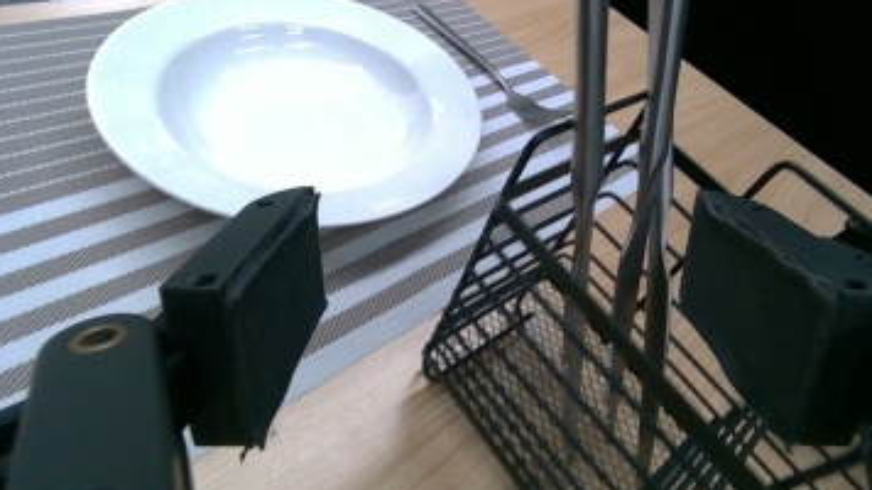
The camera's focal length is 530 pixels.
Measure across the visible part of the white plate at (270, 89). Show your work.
Actual span ≈ 20.3 cm
Edges: (89, 82), (478, 128)
Apparent span = √((478 − 89)² + (128 − 82)²) = 392 px
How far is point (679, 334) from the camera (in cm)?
30.5
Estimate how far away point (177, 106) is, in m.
0.290
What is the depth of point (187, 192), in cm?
23.5
